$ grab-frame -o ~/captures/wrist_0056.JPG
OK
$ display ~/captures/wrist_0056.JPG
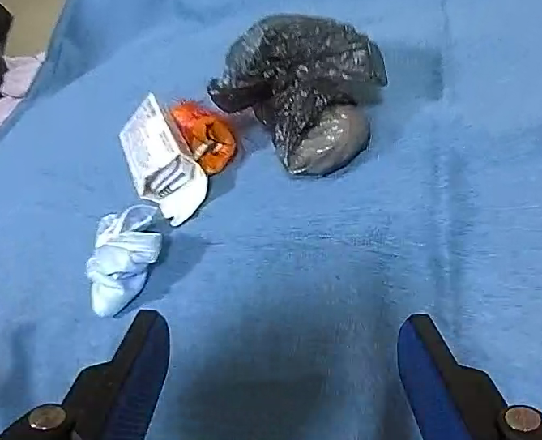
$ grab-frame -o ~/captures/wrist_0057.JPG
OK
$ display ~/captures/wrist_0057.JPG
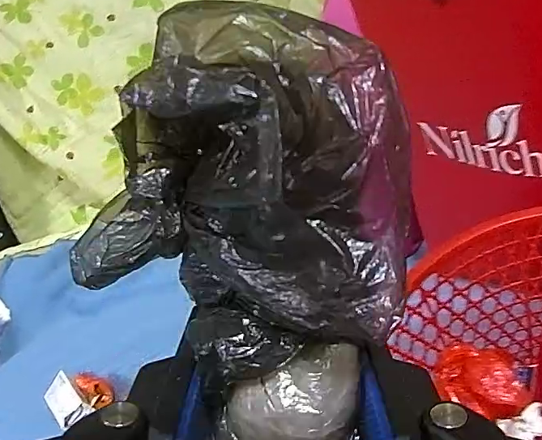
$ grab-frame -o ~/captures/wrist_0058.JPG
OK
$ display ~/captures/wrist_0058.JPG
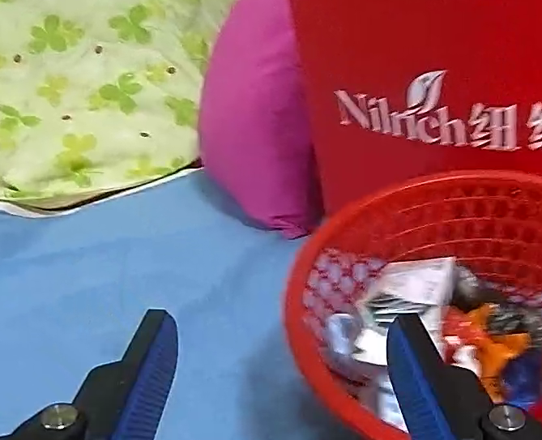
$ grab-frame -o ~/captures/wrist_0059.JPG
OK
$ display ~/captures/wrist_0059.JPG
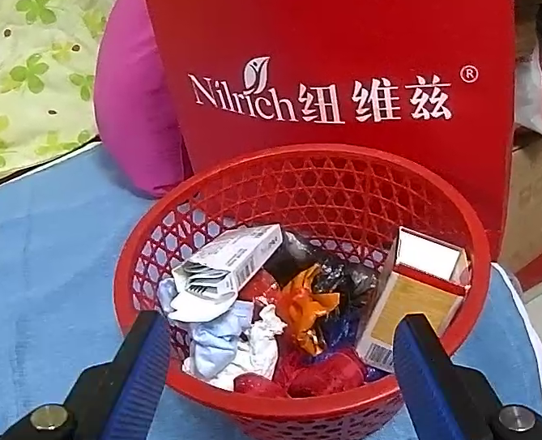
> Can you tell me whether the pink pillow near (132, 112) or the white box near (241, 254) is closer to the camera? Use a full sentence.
Between the pink pillow near (132, 112) and the white box near (241, 254), the one more in the foreground is the white box.
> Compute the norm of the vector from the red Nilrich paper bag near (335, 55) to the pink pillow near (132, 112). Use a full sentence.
The distance from the red Nilrich paper bag near (335, 55) to the pink pillow near (132, 112) is 354 mm.
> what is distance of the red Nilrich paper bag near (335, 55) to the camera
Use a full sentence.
The red Nilrich paper bag near (335, 55) sits 366 mm from the camera.
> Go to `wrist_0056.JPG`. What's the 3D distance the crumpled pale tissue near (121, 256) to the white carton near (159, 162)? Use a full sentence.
The direct distance between the crumpled pale tissue near (121, 256) and the white carton near (159, 162) works out to 76 mm.
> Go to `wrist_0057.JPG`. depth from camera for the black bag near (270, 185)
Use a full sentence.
The distance between the lens and the black bag near (270, 185) is 94 mm.
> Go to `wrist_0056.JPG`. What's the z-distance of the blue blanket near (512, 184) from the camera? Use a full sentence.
The depth at the blue blanket near (512, 184) is 242 mm.
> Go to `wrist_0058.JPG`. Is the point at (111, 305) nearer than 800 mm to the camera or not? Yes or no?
yes
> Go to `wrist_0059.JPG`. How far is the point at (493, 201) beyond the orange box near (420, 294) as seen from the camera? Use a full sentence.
The depth of the point at (493, 201) minus the depth of the orange box near (420, 294) comes out to 136 mm.
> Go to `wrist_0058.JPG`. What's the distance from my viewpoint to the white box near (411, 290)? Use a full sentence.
The white box near (411, 290) lies at roughly 263 mm from the camera.
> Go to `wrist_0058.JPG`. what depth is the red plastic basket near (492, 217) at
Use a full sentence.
The camera is separated from the red plastic basket near (492, 217) by 351 mm.
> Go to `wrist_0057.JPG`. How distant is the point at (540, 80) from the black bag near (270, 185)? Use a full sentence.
The Euclidean distance from the black bag near (270, 185) to the point at (540, 80) measures 276 mm.
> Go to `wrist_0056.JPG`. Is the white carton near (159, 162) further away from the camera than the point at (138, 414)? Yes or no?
yes
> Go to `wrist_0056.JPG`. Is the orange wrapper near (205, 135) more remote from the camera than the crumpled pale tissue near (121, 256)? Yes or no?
yes
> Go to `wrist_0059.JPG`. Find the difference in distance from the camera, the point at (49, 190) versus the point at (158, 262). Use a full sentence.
Depth-wise, the point at (49, 190) exceeds the point at (158, 262) by 442 mm.
